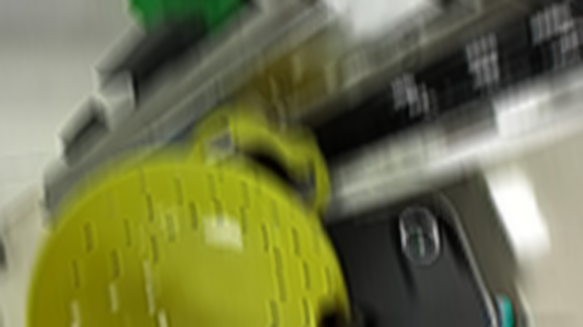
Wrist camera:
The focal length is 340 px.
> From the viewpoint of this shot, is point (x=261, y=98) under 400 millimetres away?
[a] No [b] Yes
b
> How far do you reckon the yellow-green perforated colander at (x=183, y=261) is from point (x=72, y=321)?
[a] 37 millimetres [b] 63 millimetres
b
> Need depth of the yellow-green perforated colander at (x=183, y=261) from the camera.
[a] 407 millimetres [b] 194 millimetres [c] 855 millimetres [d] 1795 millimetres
b
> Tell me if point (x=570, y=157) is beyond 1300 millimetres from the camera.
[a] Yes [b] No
b
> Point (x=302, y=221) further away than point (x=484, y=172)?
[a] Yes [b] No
b
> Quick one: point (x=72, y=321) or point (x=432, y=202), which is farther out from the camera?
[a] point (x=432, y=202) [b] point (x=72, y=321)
a
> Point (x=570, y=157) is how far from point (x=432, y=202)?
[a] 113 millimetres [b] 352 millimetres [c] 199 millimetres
b
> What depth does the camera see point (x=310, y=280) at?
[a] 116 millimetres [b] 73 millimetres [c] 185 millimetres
c
